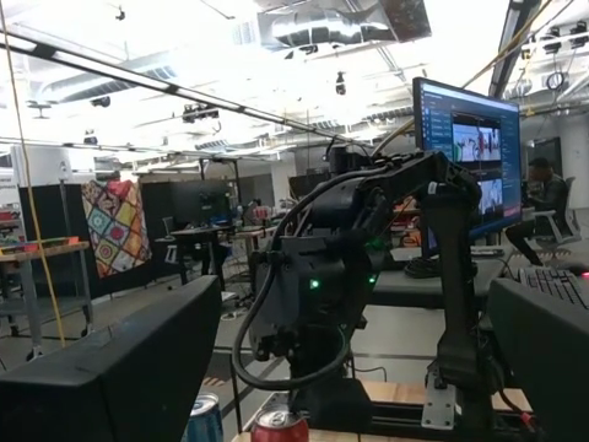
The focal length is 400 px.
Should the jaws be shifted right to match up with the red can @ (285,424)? No.
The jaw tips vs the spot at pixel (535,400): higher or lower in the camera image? Higher.
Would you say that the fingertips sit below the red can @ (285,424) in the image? No.
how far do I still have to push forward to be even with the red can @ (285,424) 24.7cm.
